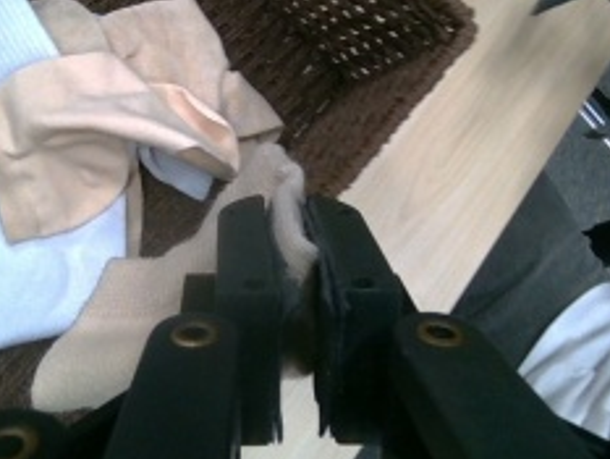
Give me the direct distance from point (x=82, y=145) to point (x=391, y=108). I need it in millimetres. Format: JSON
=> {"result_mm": 149}
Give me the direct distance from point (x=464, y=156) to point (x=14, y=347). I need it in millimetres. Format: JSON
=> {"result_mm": 330}
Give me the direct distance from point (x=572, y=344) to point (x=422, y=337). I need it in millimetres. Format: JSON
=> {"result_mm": 494}
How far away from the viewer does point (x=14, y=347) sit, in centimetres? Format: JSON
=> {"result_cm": 28.1}
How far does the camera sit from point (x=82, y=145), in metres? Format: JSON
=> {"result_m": 0.264}
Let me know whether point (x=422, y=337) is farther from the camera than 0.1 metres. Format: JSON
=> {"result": false}
